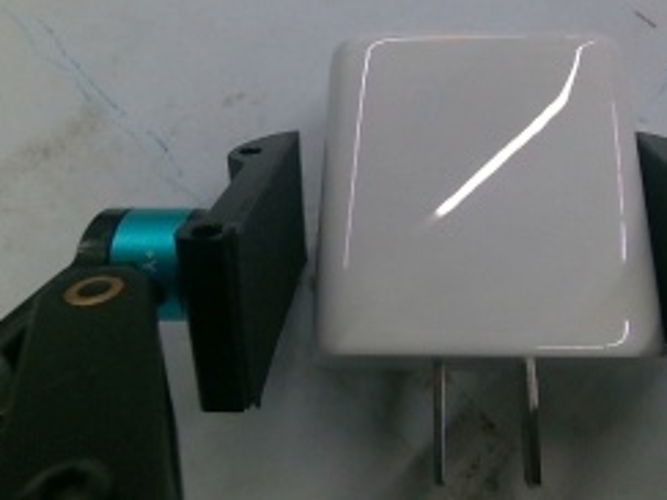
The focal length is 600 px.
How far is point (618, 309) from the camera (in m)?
0.073
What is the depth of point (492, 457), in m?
0.095
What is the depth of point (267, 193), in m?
0.078
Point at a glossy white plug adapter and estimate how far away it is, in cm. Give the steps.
Pixel: (481, 160)
Edges: (488, 37), (488, 355)
Size in the image = 355 - 37 = 318 px
Physical size: about 4.3 cm
Depth = focal length * physical size / size in the image = 600 * 4.3 / 318 = 8.1 cm
